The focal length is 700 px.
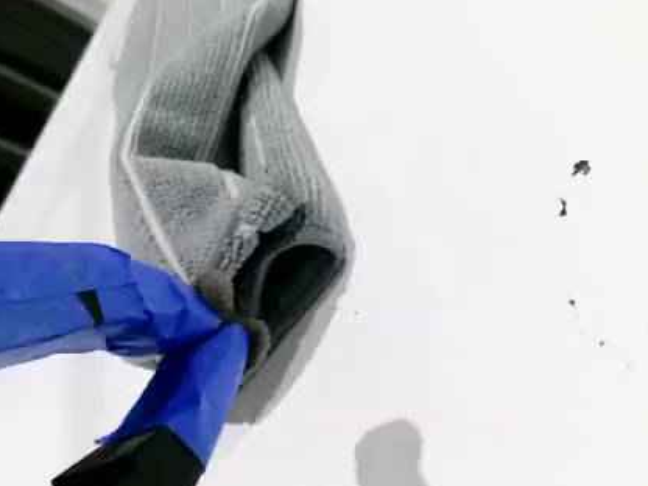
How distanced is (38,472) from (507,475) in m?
0.281

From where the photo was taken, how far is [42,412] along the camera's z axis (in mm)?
369

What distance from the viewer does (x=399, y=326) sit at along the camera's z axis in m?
0.165

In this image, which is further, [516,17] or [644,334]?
[516,17]

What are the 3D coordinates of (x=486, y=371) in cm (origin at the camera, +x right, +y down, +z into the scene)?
(3.2, 2.5, 13.9)

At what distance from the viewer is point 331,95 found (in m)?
0.232

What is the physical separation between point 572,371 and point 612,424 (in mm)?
12

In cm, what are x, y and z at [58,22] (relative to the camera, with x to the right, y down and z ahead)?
(-63.8, -52.9, 168.8)

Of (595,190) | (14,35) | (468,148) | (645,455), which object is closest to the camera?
(645,455)

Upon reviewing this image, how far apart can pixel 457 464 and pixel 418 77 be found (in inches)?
4.24

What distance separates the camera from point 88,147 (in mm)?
584

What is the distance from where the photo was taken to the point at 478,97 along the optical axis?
0.569ft

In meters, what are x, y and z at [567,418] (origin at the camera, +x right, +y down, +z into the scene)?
(0.041, 0.030, 0.121)

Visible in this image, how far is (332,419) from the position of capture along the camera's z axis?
17.2 centimetres

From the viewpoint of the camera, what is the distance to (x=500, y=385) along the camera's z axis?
13.5 cm

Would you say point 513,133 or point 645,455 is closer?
point 645,455

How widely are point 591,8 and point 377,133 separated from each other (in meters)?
0.067

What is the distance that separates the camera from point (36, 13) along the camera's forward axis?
1.649 metres

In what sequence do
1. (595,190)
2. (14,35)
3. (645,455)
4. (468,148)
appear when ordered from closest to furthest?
1. (645,455)
2. (595,190)
3. (468,148)
4. (14,35)

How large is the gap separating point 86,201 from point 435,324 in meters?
0.409

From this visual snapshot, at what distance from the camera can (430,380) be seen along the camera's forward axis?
0.150 metres

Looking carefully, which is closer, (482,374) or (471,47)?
(482,374)

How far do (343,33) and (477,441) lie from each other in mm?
153
